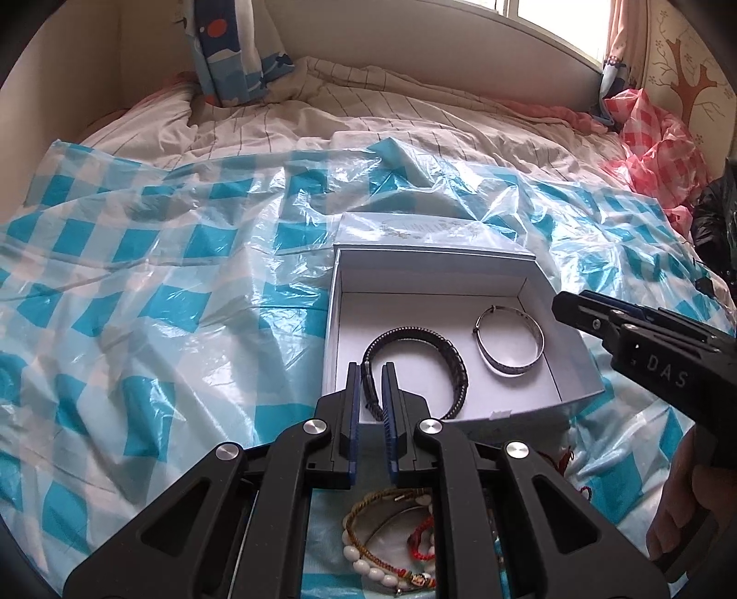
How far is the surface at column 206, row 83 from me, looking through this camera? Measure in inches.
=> About 18.5 in.
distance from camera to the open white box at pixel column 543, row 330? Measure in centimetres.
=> It's roughly 20.6 cm from the lens.
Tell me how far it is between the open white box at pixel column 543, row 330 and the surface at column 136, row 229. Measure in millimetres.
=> roughly 466 mm
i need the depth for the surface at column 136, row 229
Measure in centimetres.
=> I'd estimate 27.0 cm.
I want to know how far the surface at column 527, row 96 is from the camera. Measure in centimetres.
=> The surface at column 527, row 96 sits about 74.1 cm away.
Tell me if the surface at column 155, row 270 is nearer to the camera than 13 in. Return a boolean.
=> True
